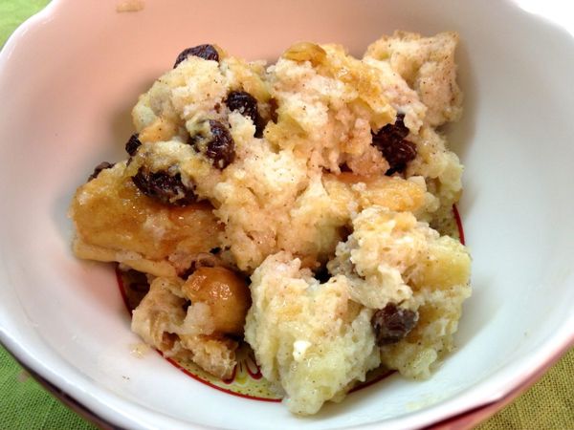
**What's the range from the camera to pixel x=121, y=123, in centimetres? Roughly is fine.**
25 centimetres

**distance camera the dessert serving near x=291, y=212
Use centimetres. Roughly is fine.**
21 centimetres

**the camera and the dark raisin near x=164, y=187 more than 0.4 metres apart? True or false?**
false

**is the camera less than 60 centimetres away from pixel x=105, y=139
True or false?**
true

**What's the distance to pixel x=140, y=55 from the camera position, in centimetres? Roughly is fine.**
25 centimetres

